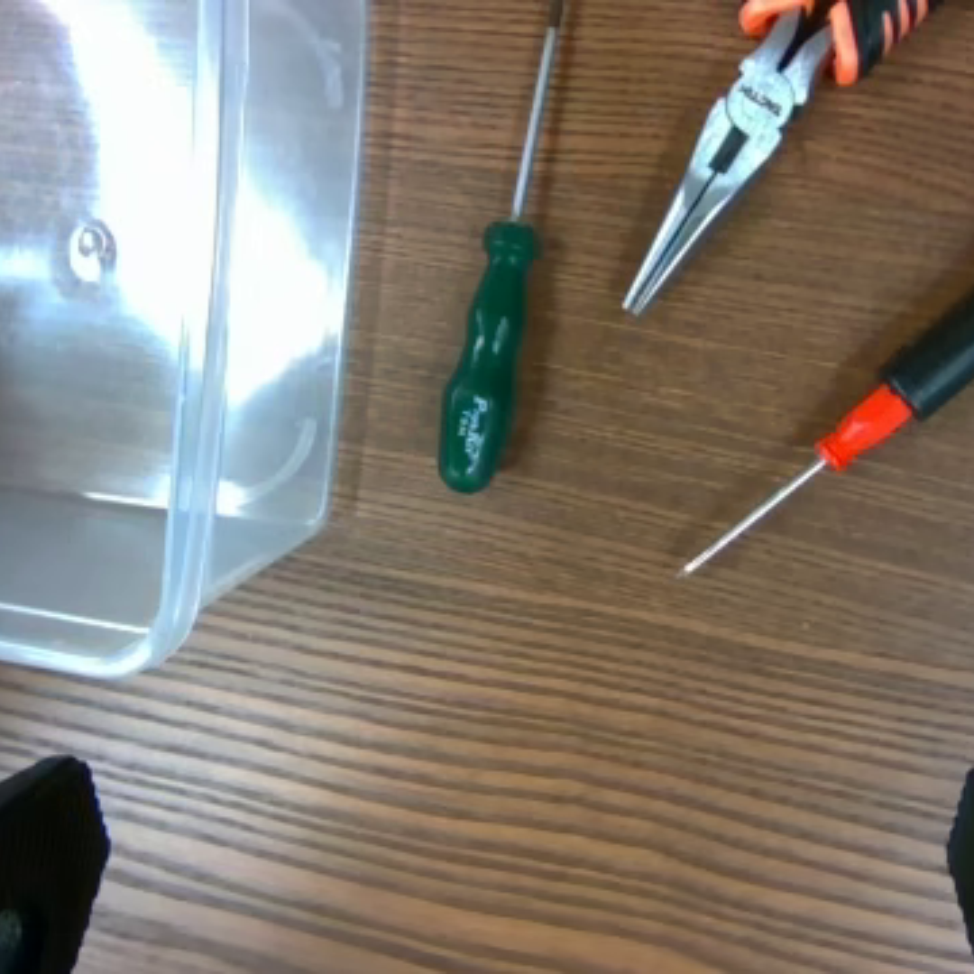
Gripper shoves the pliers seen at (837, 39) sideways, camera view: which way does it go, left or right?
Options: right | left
right
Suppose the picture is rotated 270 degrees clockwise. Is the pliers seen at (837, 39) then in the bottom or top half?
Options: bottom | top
top
